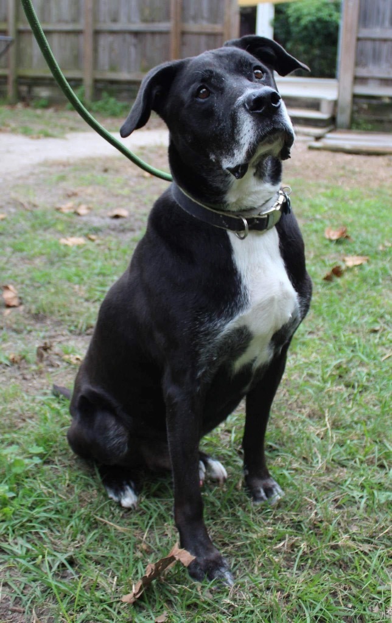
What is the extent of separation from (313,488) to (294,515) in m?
0.15

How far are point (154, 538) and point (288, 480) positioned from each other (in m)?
0.57

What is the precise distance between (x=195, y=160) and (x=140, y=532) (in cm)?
126

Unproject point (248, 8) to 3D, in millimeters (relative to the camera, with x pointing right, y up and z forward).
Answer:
(1382, 7947, 16594)

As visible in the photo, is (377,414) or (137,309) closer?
(137,309)

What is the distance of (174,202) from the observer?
2.08 metres

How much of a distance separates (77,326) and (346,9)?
23.8ft

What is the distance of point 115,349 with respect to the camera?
7.35 ft

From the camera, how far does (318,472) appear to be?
7.97ft

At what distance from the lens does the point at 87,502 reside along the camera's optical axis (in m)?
2.32

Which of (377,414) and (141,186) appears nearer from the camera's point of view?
(377,414)

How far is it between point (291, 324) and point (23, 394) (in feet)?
4.68

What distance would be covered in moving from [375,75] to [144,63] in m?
3.92

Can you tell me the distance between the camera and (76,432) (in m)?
2.35

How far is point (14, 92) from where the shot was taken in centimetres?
1159

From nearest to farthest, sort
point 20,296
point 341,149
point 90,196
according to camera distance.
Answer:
1. point 20,296
2. point 90,196
3. point 341,149

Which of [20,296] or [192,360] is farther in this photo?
[20,296]

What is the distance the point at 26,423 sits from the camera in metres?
2.74

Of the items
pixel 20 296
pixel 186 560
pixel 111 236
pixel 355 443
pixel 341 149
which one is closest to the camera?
pixel 186 560

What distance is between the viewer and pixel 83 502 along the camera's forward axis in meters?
2.31

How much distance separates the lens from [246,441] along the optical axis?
236cm

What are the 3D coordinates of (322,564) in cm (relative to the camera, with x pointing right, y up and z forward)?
(40, -80, 200)

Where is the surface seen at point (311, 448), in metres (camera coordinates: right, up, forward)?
(0.47, -0.56, 2.57)
